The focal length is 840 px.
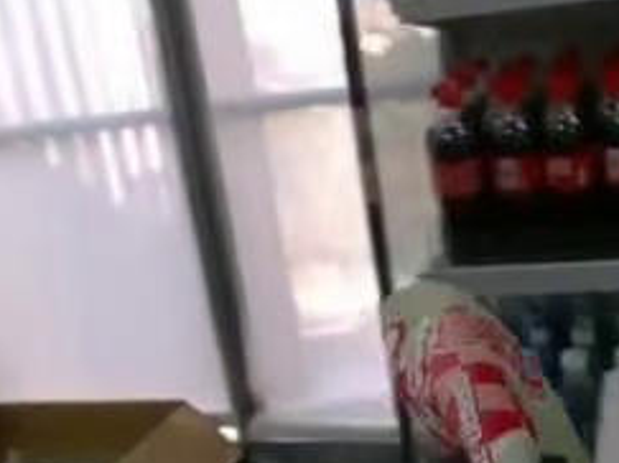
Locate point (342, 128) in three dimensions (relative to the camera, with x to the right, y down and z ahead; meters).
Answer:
(0.080, -0.222, 1.850)

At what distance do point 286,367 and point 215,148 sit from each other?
21.72 inches

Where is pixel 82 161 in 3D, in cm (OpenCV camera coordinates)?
(-53.4, -16.6, 214.7)

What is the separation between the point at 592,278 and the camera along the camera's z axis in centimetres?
102.3

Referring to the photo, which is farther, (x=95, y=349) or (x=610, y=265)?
(x=95, y=349)

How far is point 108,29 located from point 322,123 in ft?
1.815

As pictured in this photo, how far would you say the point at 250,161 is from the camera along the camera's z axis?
1968mm

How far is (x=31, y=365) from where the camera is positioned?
237.7cm

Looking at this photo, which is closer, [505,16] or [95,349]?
[505,16]

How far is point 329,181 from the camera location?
190.1 cm

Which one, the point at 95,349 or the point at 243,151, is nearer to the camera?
the point at 243,151

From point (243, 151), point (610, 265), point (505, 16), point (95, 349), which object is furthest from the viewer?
point (95, 349)

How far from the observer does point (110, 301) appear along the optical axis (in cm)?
222.5

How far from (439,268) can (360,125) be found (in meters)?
0.234

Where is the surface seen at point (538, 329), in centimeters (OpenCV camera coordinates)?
(34.9, 14.8, 123.6)

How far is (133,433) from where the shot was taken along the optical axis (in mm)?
2172

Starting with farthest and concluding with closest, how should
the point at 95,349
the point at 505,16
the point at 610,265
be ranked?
1. the point at 95,349
2. the point at 505,16
3. the point at 610,265

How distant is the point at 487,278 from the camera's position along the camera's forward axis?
1.076 metres

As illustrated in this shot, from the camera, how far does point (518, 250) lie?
1.075 metres

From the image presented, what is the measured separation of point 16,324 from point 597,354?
170.9 centimetres

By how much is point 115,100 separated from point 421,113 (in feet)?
2.606

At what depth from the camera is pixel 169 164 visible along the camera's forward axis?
81.03 inches

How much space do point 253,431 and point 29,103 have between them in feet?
3.156
